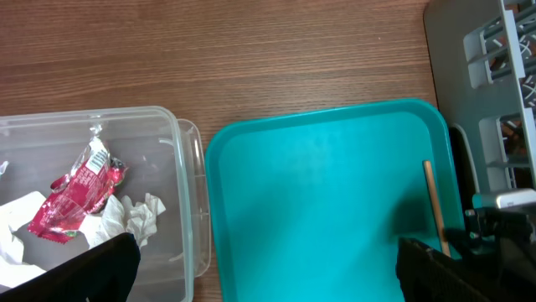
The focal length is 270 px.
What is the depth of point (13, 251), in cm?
30.1
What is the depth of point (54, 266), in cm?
31.8
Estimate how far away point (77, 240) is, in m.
0.321
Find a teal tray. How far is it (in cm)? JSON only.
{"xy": [319, 189], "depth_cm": 34.1}
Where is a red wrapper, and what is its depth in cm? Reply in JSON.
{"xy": [82, 190], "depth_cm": 29.7}
